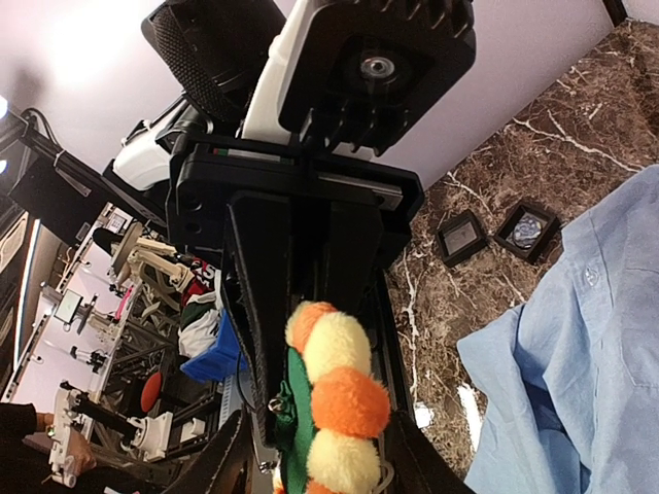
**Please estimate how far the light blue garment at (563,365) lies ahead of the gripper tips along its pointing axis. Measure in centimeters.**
roughly 9.9 centimeters

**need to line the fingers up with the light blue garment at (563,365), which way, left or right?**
right

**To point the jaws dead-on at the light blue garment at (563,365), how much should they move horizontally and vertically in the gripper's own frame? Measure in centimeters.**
right 19.1 centimeters / down 9.2 centimeters

